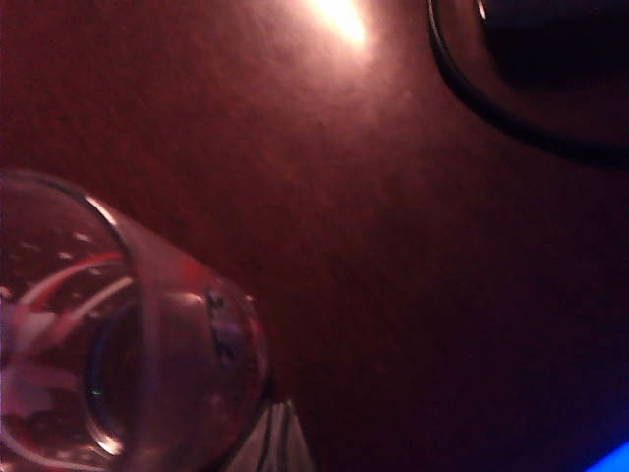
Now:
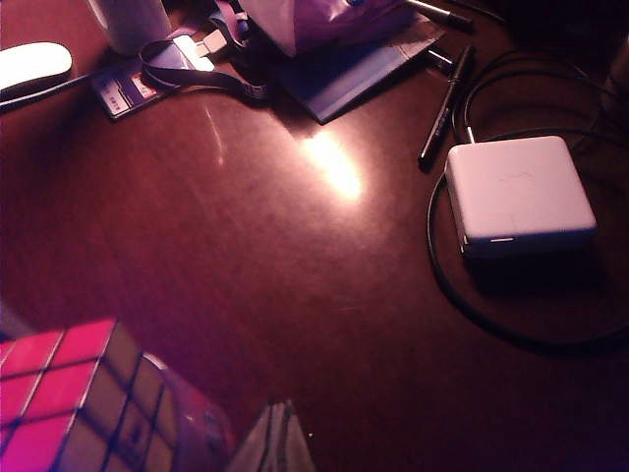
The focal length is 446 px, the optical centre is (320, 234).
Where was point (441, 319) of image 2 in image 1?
[445, 124]
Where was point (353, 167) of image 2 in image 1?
out of view
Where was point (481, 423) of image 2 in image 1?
[498, 264]
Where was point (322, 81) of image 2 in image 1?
out of view
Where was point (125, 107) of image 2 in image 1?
out of view
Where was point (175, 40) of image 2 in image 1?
out of view
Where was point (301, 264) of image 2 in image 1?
[239, 64]
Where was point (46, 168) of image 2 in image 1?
out of view
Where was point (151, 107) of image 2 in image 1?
out of view
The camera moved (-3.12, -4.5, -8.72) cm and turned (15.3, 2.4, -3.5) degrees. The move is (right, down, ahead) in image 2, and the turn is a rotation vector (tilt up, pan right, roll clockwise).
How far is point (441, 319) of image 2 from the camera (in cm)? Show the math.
Same point in image 1: (445, 124)
Lens distortion: small
Corrected for the turn = (445, 124) rotated by (-15.3, -2.4, 3.5) degrees = (425, 253)
Disparity in y = 253 - 319 = -66 px
Pixels from centre = 253 - 234 = 19 px
Depth = (focal length * move down - pixels from centre * move ahead) / disparity = (446 * (-4.5) - 19 * (-8.72)) / (-66) = (-2007 - (-165.68)) / (-66) = -1841.32 / (-66) = 27.9 cm
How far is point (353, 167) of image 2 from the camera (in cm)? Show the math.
Same point in image 1: out of view, so can't triangulate
Estimated depth ~ 35.1 cm
